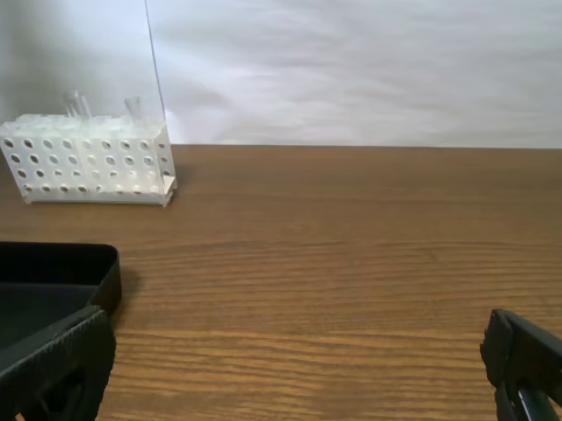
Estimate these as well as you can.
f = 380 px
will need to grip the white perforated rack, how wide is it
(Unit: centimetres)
about 9.9 cm
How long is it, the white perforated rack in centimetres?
about 18.7 cm
